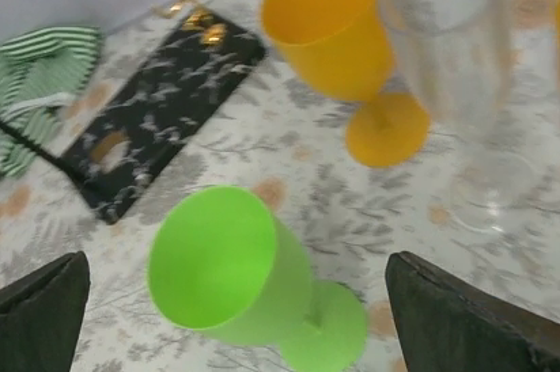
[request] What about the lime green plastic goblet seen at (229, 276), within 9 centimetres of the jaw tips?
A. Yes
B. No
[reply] B. No
